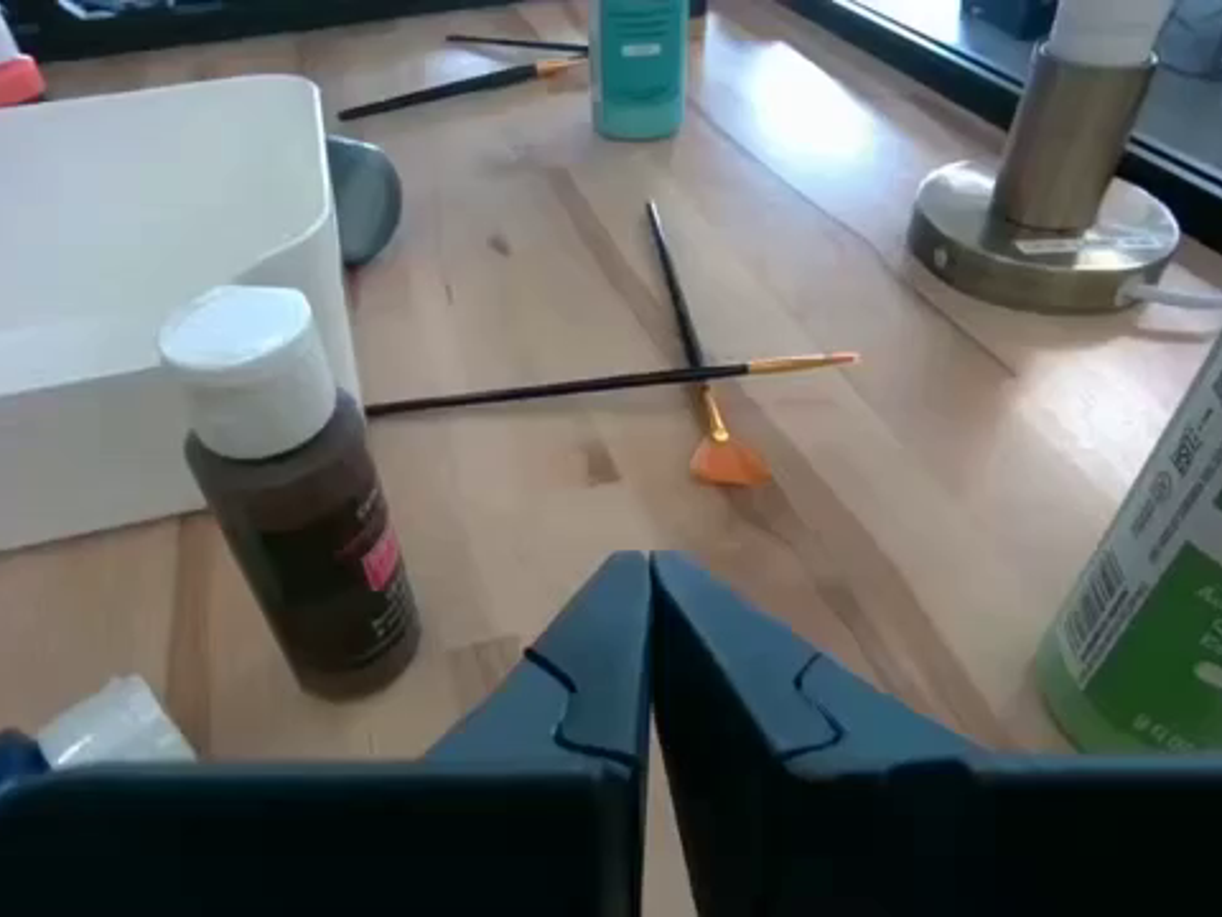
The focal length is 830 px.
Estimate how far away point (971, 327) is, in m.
0.303
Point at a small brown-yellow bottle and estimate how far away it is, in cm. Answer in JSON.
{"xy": [278, 459], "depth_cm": 15.3}
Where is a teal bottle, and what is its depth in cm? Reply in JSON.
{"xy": [635, 42], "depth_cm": 40.0}
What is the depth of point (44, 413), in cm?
20.6
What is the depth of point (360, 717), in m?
0.197
